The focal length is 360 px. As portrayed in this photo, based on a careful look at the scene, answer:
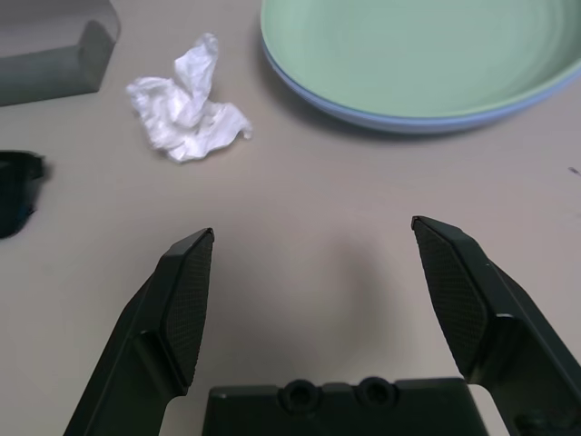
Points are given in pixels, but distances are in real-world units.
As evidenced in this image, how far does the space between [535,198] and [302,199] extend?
114 mm

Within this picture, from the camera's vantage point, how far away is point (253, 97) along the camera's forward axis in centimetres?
23.7

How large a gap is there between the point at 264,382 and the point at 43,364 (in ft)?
0.362

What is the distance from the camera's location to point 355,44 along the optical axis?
0.777 ft

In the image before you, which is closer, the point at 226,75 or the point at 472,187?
the point at 472,187

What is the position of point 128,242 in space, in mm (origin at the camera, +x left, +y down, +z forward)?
(87, 14, 197)

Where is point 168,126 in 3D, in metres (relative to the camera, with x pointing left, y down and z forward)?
(0.066, -0.051, 0.200)

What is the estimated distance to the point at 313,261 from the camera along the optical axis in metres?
0.173

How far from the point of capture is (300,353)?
5.95 inches

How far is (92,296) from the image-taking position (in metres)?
0.184

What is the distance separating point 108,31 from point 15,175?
0.472 ft

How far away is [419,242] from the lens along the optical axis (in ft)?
0.392

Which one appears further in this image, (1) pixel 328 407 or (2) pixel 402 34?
(2) pixel 402 34

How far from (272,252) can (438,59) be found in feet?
0.521

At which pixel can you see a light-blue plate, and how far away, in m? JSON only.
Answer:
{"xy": [399, 119], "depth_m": 0.177}

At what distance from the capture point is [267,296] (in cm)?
16.7

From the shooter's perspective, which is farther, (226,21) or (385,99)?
(226,21)

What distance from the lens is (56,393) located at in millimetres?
161
